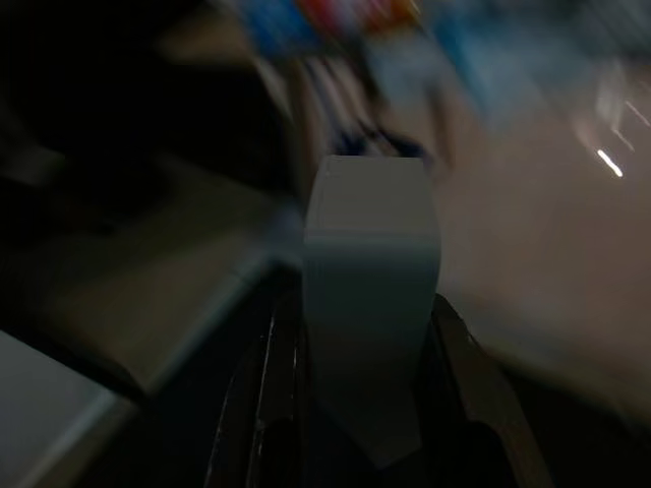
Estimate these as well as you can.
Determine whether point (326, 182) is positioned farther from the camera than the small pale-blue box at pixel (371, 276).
yes
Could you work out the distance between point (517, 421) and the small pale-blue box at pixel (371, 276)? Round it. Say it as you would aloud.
three centimetres
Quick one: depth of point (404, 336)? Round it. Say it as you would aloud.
eight centimetres
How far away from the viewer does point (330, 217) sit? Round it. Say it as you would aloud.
eight centimetres
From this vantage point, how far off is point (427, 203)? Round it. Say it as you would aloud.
eight centimetres
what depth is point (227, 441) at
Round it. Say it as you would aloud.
seven centimetres
